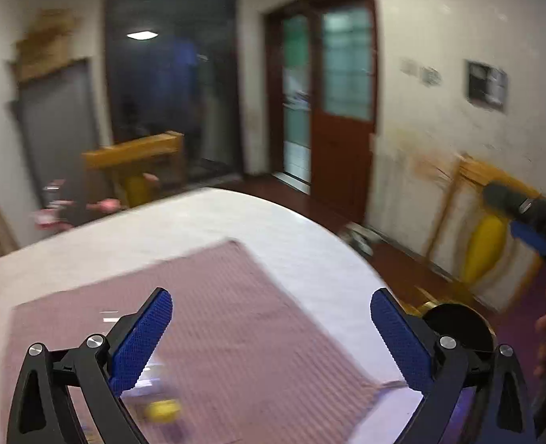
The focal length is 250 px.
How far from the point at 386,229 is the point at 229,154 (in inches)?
82.11

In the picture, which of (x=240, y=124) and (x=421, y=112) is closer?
(x=421, y=112)

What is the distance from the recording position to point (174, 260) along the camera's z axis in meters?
0.48

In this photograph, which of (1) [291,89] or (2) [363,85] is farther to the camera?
(1) [291,89]

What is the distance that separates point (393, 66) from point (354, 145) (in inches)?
28.88

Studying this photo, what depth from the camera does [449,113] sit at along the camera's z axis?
1059 mm

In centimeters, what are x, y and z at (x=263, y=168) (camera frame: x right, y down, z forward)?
(-12.0, -68.9, 312.5)

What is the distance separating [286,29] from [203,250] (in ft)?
9.63

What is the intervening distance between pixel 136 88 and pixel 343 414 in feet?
9.29

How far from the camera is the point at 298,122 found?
9.057 ft

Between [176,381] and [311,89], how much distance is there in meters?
2.36

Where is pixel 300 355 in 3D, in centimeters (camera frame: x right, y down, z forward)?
(3.7, 18.1, 29.7)

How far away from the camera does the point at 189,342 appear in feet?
1.03

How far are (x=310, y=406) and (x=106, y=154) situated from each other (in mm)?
1000

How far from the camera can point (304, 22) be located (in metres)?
2.01

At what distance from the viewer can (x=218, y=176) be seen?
9.854 feet

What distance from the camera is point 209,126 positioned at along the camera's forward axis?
2712mm

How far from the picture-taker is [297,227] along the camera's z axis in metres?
0.59

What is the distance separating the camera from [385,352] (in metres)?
0.29

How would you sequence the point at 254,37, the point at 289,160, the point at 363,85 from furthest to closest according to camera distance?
the point at 289,160
the point at 254,37
the point at 363,85

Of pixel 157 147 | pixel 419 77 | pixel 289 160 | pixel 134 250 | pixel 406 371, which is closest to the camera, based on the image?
pixel 406 371

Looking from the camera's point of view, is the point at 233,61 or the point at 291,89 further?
the point at 291,89

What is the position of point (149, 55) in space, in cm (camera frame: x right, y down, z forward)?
(-128.5, -173.4, 188.7)
